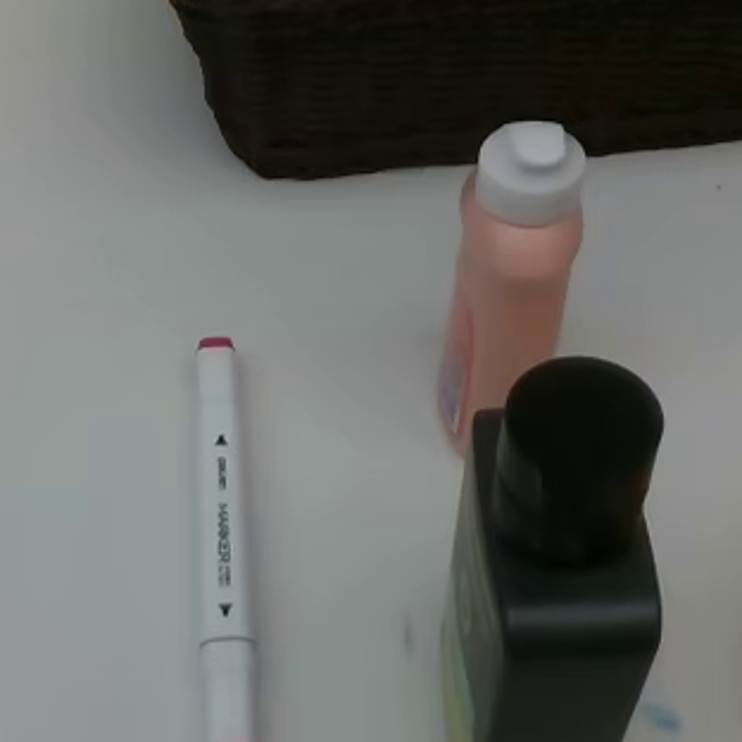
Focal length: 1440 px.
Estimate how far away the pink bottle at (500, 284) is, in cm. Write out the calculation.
Physical size: about 3.1 cm
Edges: (455, 279), (566, 292)
Apparent size = sqrt((566 - 455)^2 + (292 - 279)^2) = 112 px
Distance from the camera = focal length * physical size / apparent size = 1440 * 3.1 / 112 = 39.9 cm
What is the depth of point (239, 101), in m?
0.493
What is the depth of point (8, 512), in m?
0.445
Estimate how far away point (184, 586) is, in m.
0.427
